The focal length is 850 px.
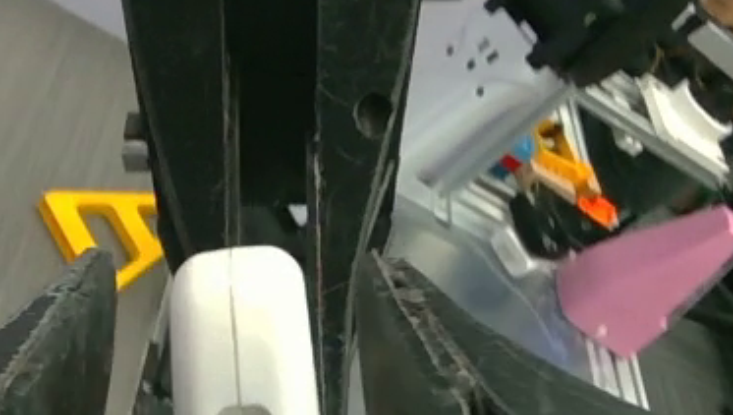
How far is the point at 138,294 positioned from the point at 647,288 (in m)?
0.583

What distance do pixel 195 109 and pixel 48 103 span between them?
59.1cm

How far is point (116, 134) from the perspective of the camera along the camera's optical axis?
746 mm

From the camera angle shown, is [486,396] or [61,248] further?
[61,248]

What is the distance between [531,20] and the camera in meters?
0.541

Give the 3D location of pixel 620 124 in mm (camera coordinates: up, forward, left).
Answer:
(139, 1456, -413)

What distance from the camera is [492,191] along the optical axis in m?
1.084

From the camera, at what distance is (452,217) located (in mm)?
1000

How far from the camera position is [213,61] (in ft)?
0.578

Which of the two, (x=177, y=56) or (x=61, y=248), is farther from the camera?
(x=61, y=248)

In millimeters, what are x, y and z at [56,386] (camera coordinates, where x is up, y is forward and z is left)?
(-20, 93, 35)

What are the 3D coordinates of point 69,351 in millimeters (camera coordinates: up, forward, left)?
(-17, 100, 36)

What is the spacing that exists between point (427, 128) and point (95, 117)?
1.232 feet

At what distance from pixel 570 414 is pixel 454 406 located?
0.041 ft

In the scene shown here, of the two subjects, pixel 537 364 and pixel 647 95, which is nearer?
pixel 537 364

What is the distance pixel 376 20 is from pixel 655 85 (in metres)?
1.476

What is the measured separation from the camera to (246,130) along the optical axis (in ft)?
0.710

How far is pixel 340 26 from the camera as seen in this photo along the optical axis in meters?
0.177

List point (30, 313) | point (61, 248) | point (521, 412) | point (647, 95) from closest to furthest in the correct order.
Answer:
1. point (521, 412)
2. point (30, 313)
3. point (61, 248)
4. point (647, 95)

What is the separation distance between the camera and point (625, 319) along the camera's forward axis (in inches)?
39.89

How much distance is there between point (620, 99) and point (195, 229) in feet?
4.626

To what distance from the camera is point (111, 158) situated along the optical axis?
725mm

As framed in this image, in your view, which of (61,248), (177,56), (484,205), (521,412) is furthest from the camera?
(484,205)
